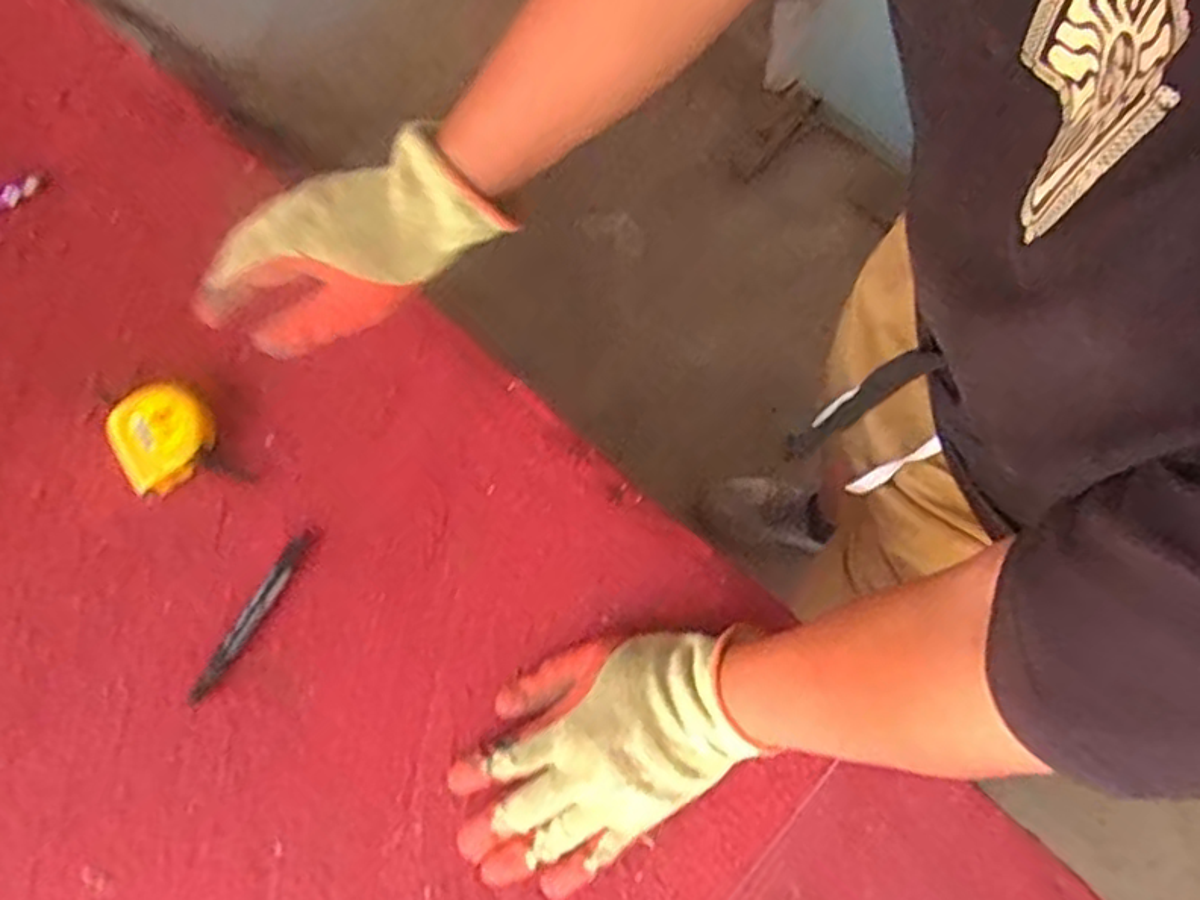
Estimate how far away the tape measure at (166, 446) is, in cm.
64.1
